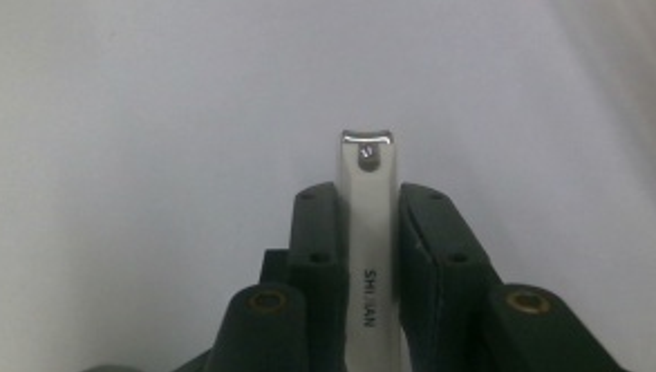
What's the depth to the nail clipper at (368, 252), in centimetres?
8.8
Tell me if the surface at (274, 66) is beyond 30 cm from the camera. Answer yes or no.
no
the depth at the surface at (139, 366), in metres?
0.135
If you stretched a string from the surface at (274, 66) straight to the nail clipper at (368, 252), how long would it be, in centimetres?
9.5
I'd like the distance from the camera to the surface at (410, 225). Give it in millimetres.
87
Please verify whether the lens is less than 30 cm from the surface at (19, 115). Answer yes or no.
yes
